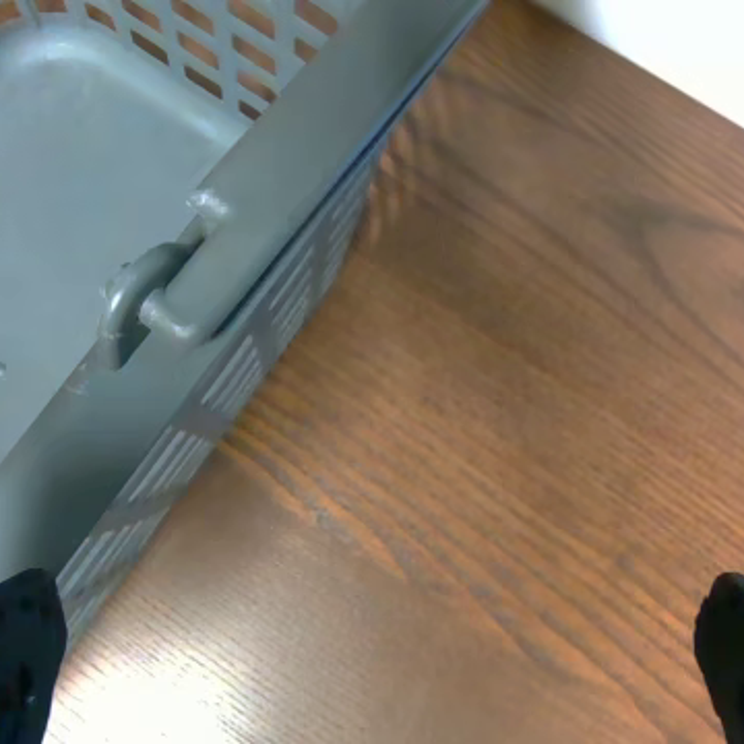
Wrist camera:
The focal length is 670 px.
Input: teleop check: sideways distance from claw to the grey basket at pixel (27, 249)? In m, please. Roughly is fine.
Output: Approximately 0.20 metres left.
Input: What forward distance along the tool axis separates the fingertips from the grey basket at pixel (27, 249)? In m, please. Roughly is fine.
Output: It's 0.30 metres.
